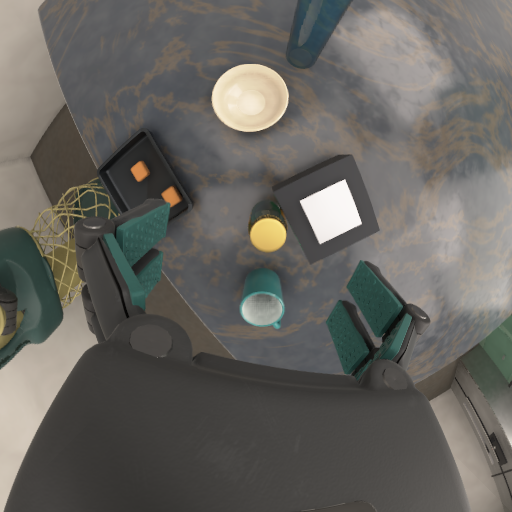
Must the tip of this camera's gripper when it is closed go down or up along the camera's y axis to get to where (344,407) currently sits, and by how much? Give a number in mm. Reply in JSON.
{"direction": "down", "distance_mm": 19}

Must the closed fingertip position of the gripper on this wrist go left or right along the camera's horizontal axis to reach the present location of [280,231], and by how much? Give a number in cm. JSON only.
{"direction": "right", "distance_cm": 3.2}

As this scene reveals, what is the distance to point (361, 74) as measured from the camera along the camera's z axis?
293mm

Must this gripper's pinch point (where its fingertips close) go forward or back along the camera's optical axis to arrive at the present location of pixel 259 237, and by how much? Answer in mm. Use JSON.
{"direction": "forward", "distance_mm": 182}

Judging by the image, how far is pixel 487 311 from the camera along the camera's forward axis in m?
0.52

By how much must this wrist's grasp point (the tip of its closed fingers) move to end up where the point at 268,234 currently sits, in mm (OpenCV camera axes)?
(16, -38, 180)

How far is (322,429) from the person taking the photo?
27 millimetres

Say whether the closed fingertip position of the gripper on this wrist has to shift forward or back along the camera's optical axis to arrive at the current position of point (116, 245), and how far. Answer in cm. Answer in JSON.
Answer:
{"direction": "back", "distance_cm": 6.8}

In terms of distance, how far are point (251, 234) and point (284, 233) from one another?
46 millimetres

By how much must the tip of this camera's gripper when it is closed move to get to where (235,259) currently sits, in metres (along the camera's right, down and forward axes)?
(-0.043, -0.001, 0.331)

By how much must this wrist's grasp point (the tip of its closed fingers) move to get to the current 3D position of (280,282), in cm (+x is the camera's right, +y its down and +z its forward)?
(5.1, 4.9, 35.0)

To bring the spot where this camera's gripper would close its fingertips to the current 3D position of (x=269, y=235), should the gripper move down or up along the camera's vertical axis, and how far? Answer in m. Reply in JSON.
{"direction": "up", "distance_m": 0.037}

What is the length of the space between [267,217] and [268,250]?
0.05m

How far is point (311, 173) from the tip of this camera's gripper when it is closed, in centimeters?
24.6

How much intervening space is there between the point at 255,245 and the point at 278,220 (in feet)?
0.16

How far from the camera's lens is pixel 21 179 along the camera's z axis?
1019mm

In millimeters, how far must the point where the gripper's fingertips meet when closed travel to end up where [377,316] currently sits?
70

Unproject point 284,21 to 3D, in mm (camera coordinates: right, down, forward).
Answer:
(53, -439, 253)

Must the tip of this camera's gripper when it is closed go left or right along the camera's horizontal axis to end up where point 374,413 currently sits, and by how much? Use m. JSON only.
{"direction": "right", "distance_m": 0.021}

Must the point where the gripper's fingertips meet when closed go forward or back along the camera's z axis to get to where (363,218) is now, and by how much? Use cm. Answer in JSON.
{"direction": "forward", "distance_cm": 21.4}
